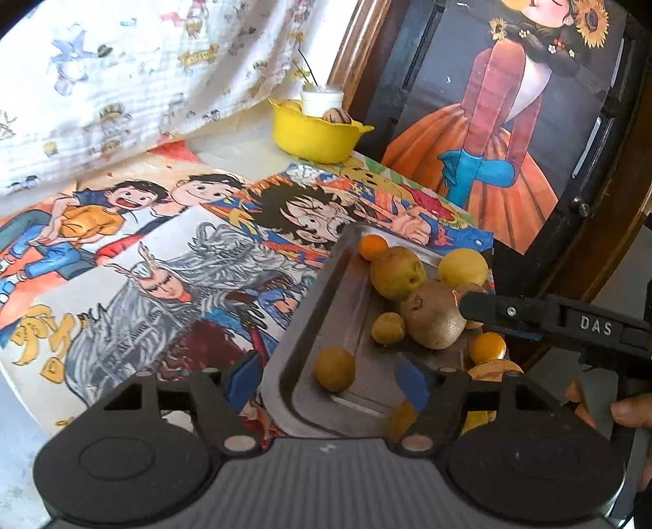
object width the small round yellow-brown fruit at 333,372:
2.7 cm
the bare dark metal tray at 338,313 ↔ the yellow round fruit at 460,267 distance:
15.6 cm
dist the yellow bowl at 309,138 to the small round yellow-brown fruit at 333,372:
45.6 cm
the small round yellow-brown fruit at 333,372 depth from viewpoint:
18.6 cm
